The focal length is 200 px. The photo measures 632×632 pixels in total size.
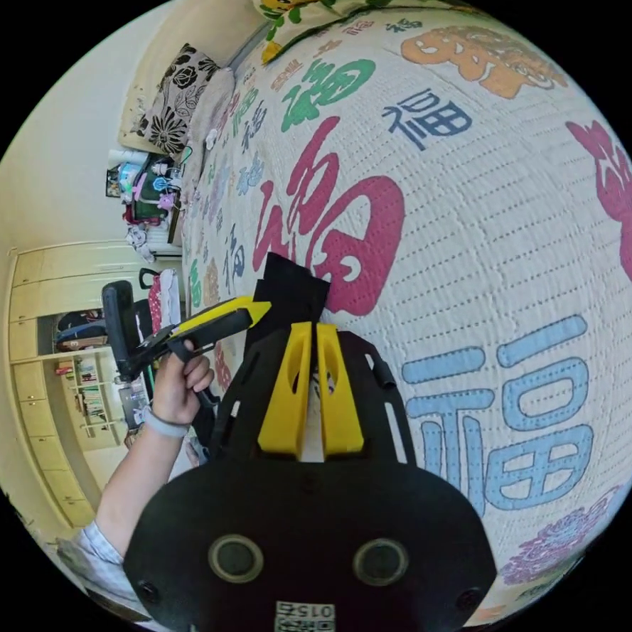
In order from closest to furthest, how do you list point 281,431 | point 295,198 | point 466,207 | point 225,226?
point 281,431, point 466,207, point 295,198, point 225,226

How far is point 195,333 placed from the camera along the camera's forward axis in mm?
189

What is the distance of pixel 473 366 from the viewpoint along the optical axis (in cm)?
9.1

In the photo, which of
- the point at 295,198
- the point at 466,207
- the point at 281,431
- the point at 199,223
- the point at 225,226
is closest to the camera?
the point at 281,431

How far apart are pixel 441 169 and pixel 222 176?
1.615 ft

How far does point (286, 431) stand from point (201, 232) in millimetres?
649

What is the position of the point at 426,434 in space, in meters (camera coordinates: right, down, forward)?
(0.076, 0.079, 0.110)

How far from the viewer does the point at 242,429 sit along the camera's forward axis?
0.06m

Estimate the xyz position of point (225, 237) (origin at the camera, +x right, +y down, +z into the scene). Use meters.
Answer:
(-0.173, -0.154, 0.351)

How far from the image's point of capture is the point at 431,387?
110 millimetres

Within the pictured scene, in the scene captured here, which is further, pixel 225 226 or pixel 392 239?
pixel 225 226

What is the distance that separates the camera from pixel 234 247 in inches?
12.30

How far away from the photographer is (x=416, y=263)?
0.371 ft

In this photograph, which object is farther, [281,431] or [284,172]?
[284,172]

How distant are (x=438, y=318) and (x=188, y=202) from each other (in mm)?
1034

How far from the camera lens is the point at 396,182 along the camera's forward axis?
0.377 ft

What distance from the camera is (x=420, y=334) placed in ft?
0.38

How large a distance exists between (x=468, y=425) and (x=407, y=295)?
9.1cm

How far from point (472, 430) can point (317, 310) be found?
144mm

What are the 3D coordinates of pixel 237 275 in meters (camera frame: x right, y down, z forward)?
(-0.125, -0.066, 0.305)

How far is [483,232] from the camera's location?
82mm

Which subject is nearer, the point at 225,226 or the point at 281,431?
the point at 281,431

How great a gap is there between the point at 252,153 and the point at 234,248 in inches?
6.69
